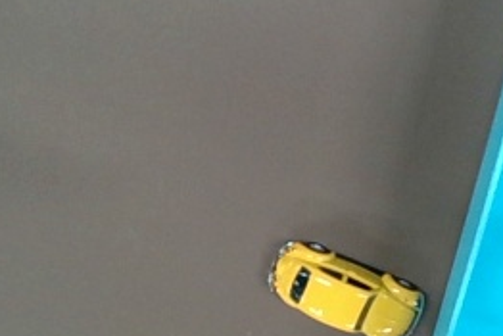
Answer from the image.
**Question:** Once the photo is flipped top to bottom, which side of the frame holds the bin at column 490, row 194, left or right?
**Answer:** Right.

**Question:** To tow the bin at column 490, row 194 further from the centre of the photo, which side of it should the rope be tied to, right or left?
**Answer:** Right.

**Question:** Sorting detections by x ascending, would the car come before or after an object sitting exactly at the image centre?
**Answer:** After.

